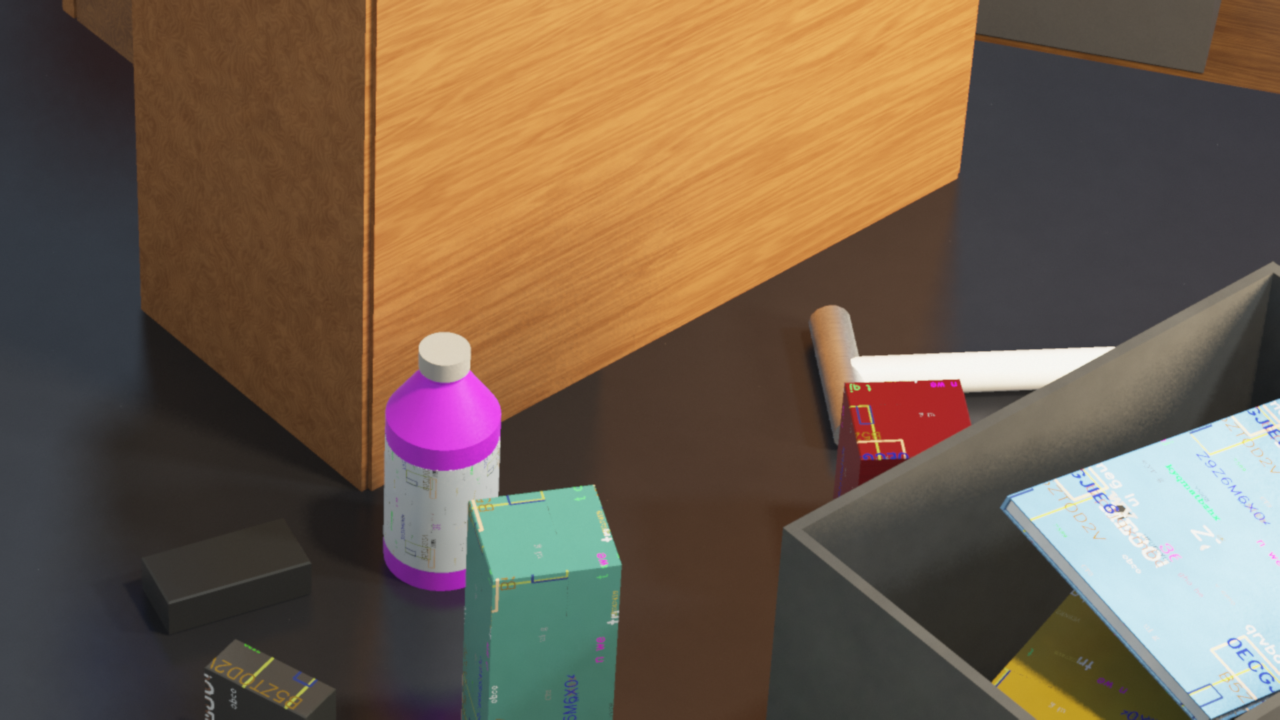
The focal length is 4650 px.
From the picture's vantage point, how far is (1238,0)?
4414 mm

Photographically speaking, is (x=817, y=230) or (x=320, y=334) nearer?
(x=320, y=334)

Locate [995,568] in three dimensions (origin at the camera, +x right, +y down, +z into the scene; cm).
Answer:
(20.4, 11.9, 266.0)

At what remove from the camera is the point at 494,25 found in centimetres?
268.5

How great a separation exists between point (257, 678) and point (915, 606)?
37.3cm

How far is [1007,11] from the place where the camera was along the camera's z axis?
4324 mm

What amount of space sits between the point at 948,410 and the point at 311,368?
392 millimetres

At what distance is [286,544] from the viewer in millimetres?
2760

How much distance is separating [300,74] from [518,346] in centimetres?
26.5

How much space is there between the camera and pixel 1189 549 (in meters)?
2.526

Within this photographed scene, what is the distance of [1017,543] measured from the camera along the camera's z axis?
2.661 m

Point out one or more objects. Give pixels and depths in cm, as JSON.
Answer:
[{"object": "bottle", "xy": [437, 464], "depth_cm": 270.9}]

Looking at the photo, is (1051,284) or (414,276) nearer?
(414,276)

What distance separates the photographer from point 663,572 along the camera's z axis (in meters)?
2.795

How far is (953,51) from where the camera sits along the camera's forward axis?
9.919 feet

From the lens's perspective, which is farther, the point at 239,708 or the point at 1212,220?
the point at 1212,220

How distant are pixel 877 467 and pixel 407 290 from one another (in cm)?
30.1

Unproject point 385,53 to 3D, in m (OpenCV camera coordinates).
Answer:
(-0.144, -0.174, 2.631)
